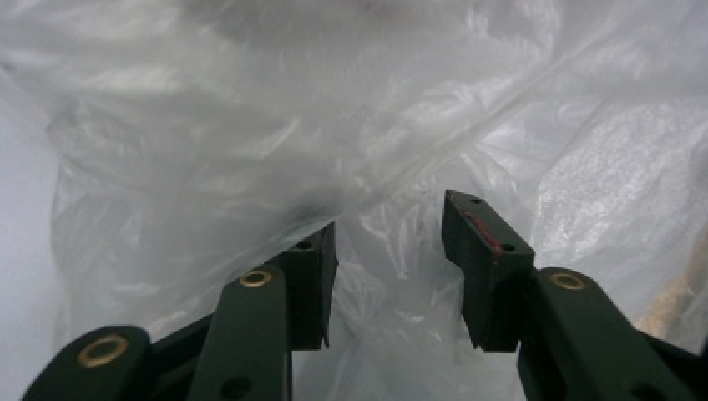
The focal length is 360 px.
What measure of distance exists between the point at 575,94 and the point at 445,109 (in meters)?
0.066

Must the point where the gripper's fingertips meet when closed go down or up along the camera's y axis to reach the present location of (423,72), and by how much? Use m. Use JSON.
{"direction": "up", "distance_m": 0.044}

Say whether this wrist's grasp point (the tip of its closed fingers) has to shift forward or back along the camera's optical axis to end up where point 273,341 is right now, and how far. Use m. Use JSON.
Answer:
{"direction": "back", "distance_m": 0.050}

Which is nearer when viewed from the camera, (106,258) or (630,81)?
(106,258)

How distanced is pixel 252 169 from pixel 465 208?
6.9 centimetres

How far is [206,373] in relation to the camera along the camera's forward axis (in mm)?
51

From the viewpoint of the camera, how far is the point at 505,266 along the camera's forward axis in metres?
0.072

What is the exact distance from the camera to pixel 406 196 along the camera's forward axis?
0.126 metres

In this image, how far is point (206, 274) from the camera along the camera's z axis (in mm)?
123

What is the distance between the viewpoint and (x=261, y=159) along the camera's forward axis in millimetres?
121

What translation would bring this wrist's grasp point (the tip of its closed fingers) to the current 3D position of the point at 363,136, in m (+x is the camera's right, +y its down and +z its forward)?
(-0.002, -0.018, 0.019)

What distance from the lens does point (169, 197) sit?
0.118 metres

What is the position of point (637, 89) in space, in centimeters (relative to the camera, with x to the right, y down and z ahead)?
(12.8, -5.0, 16.3)

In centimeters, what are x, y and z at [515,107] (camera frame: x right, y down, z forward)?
(6.4, -3.7, 14.5)

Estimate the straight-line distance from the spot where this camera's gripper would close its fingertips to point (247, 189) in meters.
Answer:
0.042

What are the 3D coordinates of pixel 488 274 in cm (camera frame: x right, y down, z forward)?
(2.8, 1.5, 7.5)

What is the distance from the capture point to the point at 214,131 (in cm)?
12.1

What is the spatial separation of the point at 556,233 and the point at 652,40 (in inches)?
4.21

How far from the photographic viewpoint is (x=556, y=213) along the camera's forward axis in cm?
14.4

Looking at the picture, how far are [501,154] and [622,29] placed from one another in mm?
97

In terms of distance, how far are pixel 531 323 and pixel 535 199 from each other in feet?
0.269

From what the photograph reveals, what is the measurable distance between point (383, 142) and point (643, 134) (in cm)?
12.2

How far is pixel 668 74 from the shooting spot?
166mm
